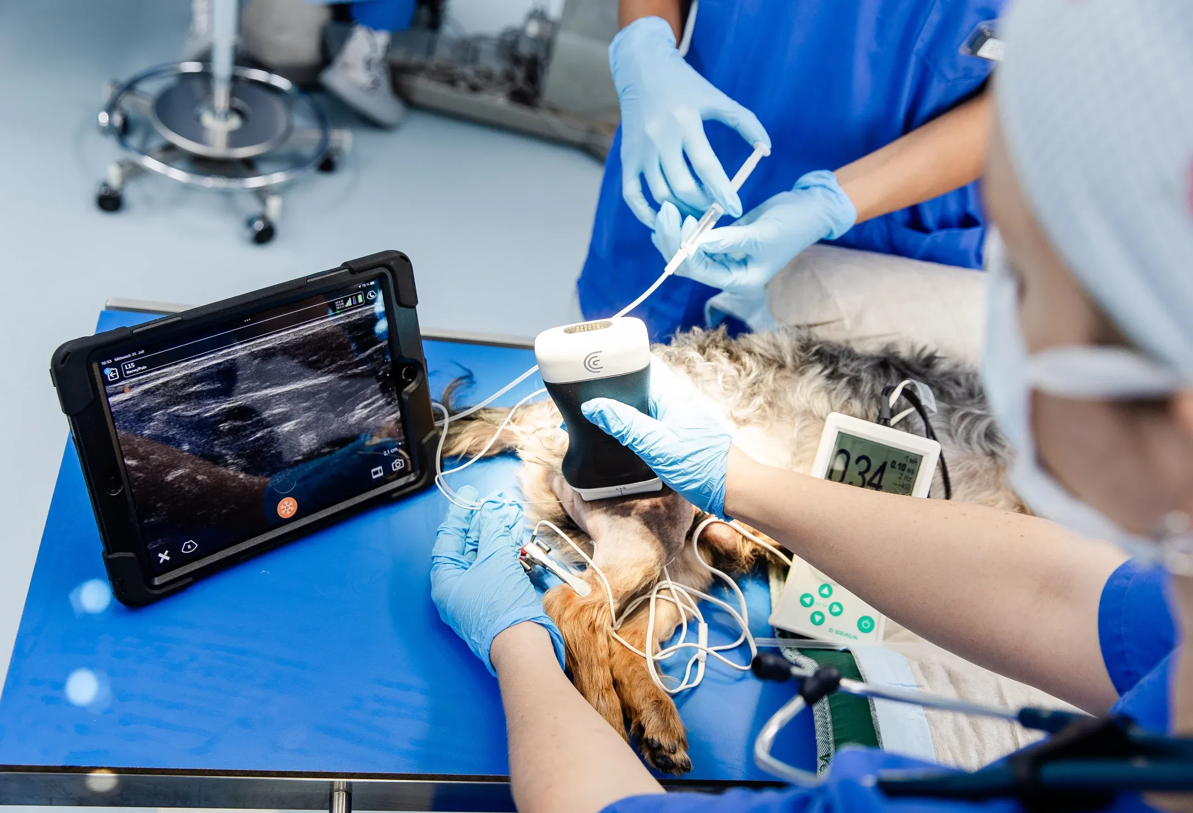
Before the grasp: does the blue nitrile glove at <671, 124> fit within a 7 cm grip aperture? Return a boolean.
False

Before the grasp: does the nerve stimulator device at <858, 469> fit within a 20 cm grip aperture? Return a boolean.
True

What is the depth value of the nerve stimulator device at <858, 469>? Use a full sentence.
The nerve stimulator device at <858, 469> appears at a camera distance of 93.6 cm.

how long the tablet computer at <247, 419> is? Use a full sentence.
End to end, the tablet computer at <247, 419> spans about 24.0 cm.

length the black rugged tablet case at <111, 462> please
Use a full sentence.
Along its longest axis, the black rugged tablet case at <111, 462> measures 23.3 cm.

